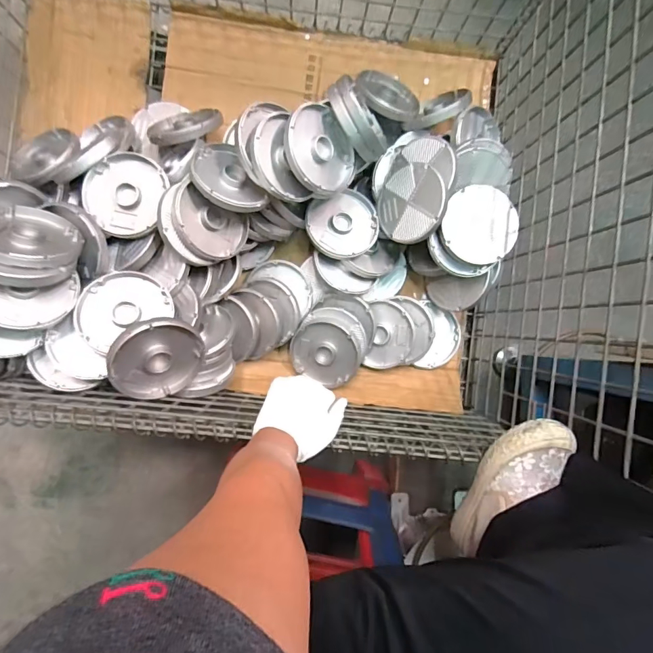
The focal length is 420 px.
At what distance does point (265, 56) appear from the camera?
0.885m

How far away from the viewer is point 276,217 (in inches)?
31.12

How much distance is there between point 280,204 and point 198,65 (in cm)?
37.2

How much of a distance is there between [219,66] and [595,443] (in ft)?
3.136

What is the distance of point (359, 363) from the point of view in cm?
82.2

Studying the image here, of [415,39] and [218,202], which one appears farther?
[415,39]

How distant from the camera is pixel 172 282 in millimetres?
715

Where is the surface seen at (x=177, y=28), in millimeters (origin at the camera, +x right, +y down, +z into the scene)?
(-310, -620, 876)

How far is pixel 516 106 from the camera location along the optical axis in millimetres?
806

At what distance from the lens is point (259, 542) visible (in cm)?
21.0

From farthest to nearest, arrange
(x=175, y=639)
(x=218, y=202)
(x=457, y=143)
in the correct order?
(x=457, y=143), (x=218, y=202), (x=175, y=639)

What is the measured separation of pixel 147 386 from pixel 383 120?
68.6 cm

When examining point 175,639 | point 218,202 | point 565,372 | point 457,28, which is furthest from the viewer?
point 457,28

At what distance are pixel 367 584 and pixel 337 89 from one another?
0.686 m

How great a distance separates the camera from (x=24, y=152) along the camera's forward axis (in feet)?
2.717

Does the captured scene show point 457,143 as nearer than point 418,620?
No

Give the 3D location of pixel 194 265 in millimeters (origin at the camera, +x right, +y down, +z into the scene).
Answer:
(-227, -105, 722)

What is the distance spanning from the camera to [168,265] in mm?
724

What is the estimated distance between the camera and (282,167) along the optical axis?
0.698 m

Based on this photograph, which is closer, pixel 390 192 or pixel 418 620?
pixel 418 620

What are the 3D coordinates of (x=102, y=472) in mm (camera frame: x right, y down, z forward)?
(-536, 349, 1006)

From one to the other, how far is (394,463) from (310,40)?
3.037ft

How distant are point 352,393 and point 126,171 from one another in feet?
1.886
